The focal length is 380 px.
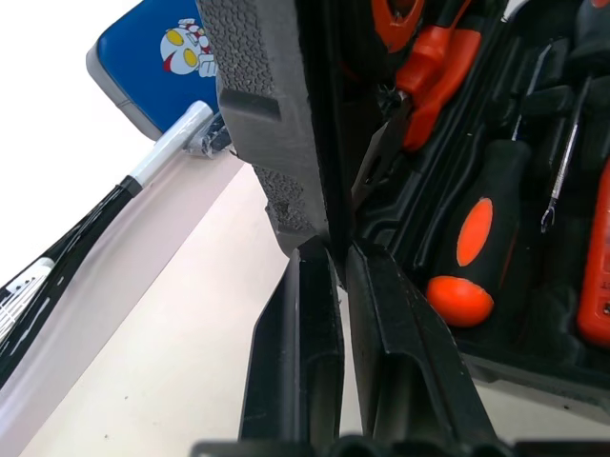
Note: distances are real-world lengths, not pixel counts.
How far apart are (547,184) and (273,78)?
117mm

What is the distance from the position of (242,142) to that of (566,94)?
139mm

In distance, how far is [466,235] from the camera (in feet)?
0.43

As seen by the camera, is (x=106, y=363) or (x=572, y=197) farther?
(x=106, y=363)

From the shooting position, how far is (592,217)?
126mm

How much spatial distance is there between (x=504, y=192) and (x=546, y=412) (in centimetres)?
7.3

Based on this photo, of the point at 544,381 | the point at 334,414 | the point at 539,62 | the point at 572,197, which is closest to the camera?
the point at 334,414

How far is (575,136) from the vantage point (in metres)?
0.14

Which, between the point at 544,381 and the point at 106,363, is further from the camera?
the point at 106,363

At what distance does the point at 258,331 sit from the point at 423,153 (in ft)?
0.36

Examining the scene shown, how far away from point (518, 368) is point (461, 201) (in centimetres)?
6.7

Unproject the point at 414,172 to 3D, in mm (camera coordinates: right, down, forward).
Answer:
(43, -22, 147)

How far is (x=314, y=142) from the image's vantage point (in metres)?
0.07

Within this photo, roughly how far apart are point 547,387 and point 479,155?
0.299 feet

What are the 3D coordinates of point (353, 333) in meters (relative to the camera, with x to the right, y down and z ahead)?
(0.010, 0.022, 0.080)

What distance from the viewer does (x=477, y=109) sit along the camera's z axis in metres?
0.16

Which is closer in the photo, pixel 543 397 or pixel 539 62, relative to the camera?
pixel 543 397

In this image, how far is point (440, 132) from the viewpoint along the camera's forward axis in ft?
0.49

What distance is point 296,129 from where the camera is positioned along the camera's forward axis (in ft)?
0.24

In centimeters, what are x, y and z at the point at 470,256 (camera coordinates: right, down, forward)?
(5.4, 0.9, 12.3)

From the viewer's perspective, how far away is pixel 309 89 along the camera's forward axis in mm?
64

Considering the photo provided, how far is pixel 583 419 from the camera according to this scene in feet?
0.35

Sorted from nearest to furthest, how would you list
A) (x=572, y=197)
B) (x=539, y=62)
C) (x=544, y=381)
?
(x=544, y=381) < (x=572, y=197) < (x=539, y=62)
